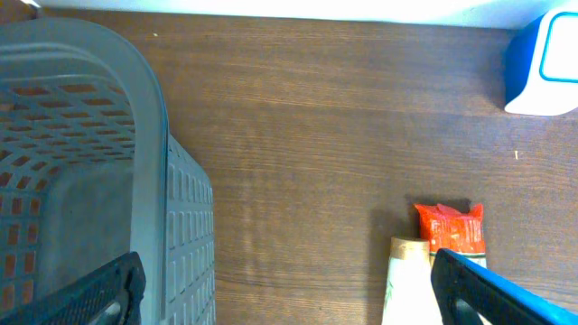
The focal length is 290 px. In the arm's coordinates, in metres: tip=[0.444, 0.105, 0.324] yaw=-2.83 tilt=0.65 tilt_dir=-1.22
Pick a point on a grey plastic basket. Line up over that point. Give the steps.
Grey plastic basket: pixel (107, 192)
Where the gripper would land: (294, 231)
Error right in the picture ≈ -0.279 m
Error up in the picture ≈ 0.052 m
Picture right, in the arm's axes = (cos(yaw), sin(yaw)) = (cos(-2.83), sin(-2.83)) = (-0.952, -0.307)
Picture up, in the arm's axes = (-sin(yaw), cos(yaw)) = (0.307, -0.952)
Move = error right × picture right + error up × picture up = -0.279 × (-0.952, -0.307) + 0.052 × (0.307, -0.952) = (0.282, 0.036) m
Target = tip + move = (0.444, 0.105) + (0.282, 0.036) = (0.726, 0.141) m
Length of the move = √(0.282² + 0.036²) = 0.284 m
Lined up to begin with (within 0.02 m)? 0.284 ≥ 0.02, so no
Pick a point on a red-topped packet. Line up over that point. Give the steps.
Red-topped packet: pixel (450, 228)
Where the gripper would land: (294, 231)
Error right in the picture ≈ 0.204 m
Error up in the picture ≈ 0.006 m
Picture right, in the arm's axes = (cos(yaw), sin(yaw)) = (cos(-2.83), sin(-2.83)) = (-0.952, -0.307)
Picture up, in the arm's axes = (-sin(yaw), cos(yaw)) = (0.307, -0.952)
Move = error right × picture right + error up × picture up = 0.204 × (-0.952, -0.307) + 0.006 × (0.307, -0.952) = (-0.192, -0.068) m
Target = tip + move = (0.444, 0.105) + (-0.192, -0.068) = (0.252, 0.037) m
Length of the move = √((-0.192)² + (-0.068)²) = 0.204 m
Lined up to begin with (within 0.02 m)? 0.204 ≥ 0.02, so no
